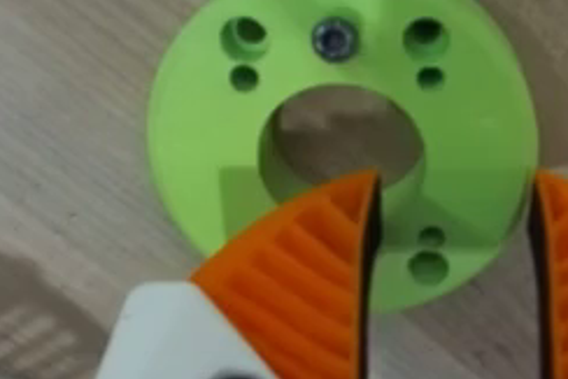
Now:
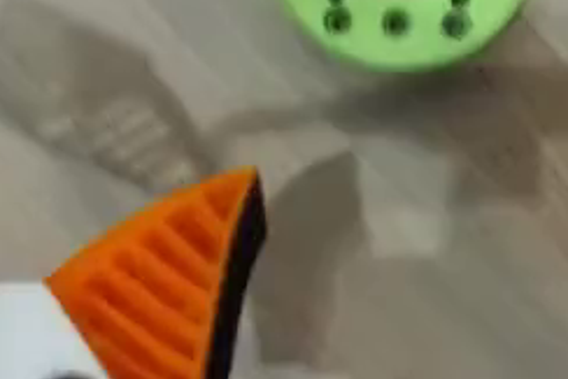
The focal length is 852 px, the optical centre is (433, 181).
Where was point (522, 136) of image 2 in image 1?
[516, 336]
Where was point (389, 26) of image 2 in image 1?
hidden
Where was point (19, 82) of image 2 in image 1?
out of view
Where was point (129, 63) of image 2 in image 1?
[10, 274]
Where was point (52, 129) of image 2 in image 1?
out of view
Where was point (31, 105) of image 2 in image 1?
out of view
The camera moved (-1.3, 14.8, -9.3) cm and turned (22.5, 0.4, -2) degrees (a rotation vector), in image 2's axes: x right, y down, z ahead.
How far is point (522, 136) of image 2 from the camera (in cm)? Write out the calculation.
Match in image 1: (516, 336)
Lens distortion: small
Corrected for the turn = (516, 336) rotated by (-22.5, -0.4, 2) degrees = (511, 733)
Disparity in y = 733 - 136 = 597 px
Pixels from centre = 733 - 181 = 552 px
Depth = (focal length * move down - pixels from centre * move ahead) / disparity = (852 * 14.8 - 552 * (-9.3)) / 597 = (12609.6 - (-5133.6)) / 597 = 17743.2 / 597 = 29.7 cm
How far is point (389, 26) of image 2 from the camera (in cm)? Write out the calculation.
Match in image 1: hidden, so can't triangulate
Depth by eye: about 27.9 cm
